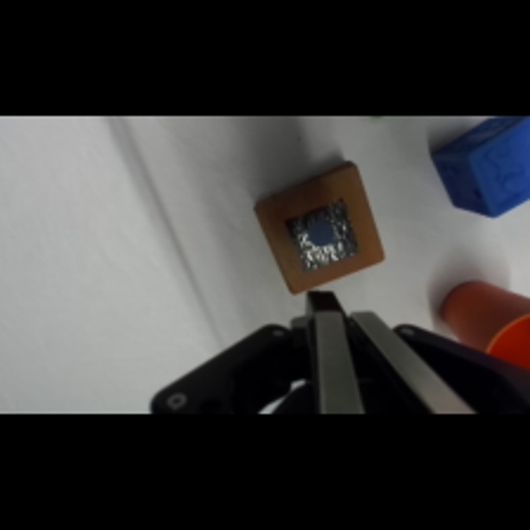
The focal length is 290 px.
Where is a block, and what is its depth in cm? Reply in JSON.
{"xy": [318, 230], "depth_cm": 24.3}
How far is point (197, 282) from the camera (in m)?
0.301
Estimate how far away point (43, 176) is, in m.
0.270
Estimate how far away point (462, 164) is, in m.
0.222
